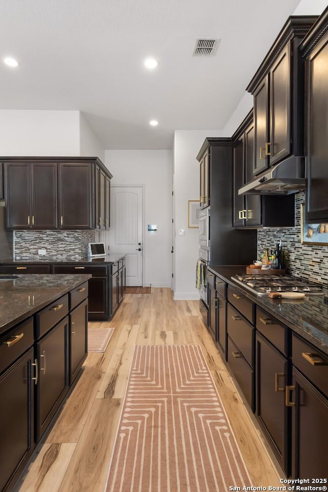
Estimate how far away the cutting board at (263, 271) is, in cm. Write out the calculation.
Edges: (245, 270), (285, 272)
True size ≈ 38.4 cm
Apparent size = sqrt((285 - 245)^2 + (272 - 270)^2) = 40 px
Focal length ≈ 300 px
Distance = focal length * true size / apparent size = 300 * 38.4 / 40 = 288.0 cm
